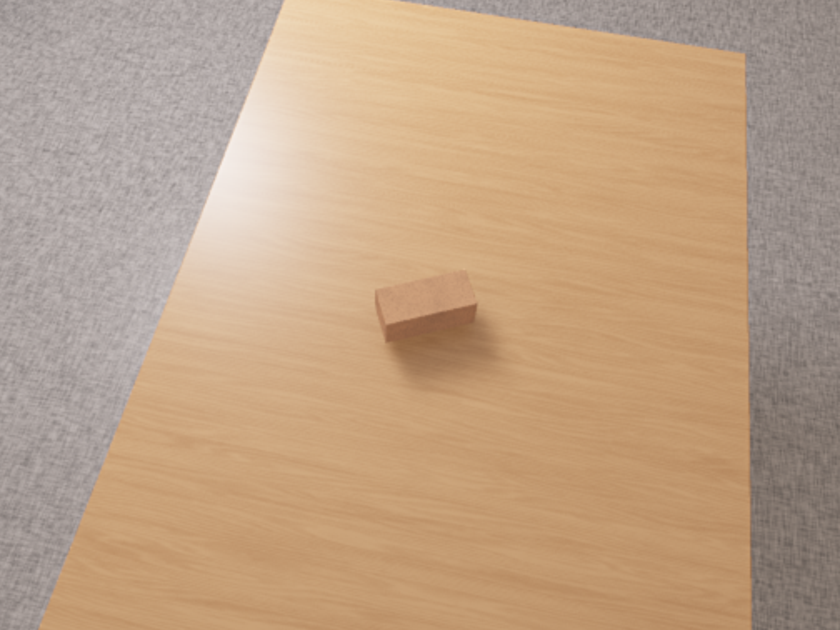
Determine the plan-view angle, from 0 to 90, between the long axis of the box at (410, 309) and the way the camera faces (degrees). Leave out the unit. 69
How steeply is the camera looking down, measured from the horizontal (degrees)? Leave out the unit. 62
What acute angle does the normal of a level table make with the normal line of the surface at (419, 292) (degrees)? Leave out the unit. 0
